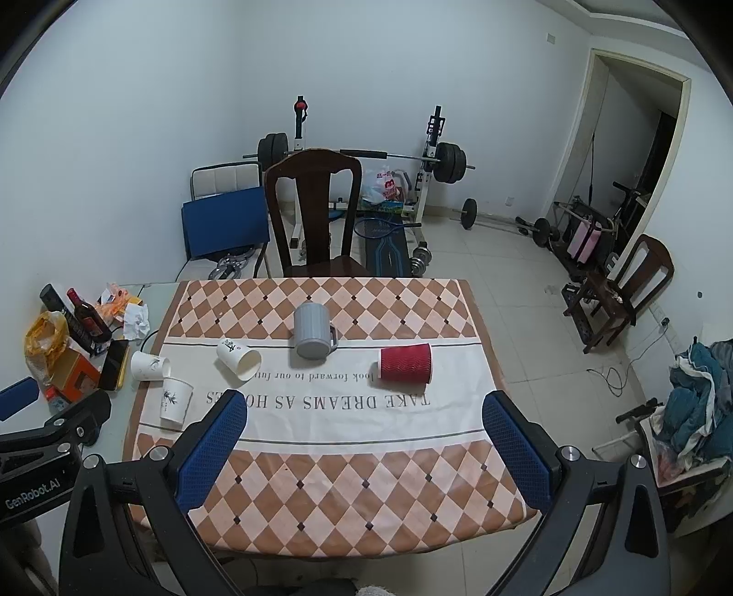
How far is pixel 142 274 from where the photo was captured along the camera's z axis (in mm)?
871

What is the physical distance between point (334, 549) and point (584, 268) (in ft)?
9.75

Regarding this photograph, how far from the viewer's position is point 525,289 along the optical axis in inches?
78.71

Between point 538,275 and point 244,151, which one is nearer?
point 244,151

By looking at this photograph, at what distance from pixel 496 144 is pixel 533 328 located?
66.17 inches

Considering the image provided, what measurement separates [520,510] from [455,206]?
2659mm

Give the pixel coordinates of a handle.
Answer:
(334, 339)

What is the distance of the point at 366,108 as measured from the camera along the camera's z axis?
70.80 inches

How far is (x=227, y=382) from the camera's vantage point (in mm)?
564

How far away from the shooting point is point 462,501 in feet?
1.42

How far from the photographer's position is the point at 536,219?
2.68 metres

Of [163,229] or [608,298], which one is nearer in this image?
[163,229]

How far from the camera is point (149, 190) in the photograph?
0.82m

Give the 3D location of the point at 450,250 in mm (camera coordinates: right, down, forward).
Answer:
(699, -504, 2229)

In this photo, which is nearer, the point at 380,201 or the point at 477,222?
the point at 380,201

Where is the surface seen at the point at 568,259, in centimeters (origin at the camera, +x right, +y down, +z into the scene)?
(205.2, -52.4, 228.7)

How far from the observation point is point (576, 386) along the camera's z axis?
141.9 centimetres

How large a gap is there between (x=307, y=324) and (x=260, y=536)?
0.45 metres

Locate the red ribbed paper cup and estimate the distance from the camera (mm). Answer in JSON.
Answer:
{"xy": [406, 363], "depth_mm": 561}
